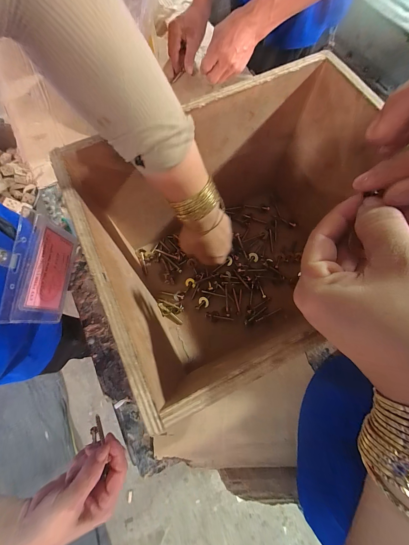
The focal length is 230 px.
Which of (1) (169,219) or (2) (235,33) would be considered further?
(2) (235,33)

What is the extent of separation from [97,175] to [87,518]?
359 millimetres

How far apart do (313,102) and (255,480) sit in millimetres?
520

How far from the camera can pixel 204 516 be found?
3.232ft

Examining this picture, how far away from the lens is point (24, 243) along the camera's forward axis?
201 mm

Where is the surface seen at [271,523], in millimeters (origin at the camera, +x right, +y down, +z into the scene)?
(287, 1080, 981)

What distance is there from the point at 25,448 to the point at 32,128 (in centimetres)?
133.1

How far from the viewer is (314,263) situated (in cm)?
13.6

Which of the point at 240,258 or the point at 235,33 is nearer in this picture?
the point at 240,258

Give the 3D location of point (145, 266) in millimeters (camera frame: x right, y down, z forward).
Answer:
(-109, -10, 422)

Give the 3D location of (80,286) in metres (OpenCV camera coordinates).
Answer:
(-0.233, 0.026, 0.430)

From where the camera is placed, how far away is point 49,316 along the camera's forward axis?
24.1 cm

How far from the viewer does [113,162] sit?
0.815ft

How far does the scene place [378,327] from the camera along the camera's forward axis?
0.11 metres

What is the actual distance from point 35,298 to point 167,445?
285mm

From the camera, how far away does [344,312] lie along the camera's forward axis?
0.381 ft

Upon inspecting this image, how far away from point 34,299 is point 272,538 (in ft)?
4.66

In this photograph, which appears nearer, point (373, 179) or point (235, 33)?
point (373, 179)

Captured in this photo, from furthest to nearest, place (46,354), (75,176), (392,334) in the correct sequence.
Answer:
(46,354)
(75,176)
(392,334)

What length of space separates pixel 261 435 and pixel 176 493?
3.169ft

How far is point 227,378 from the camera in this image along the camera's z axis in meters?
0.15

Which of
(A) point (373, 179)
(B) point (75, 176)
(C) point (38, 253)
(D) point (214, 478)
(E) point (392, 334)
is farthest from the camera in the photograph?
(D) point (214, 478)

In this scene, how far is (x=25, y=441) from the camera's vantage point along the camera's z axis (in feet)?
3.52
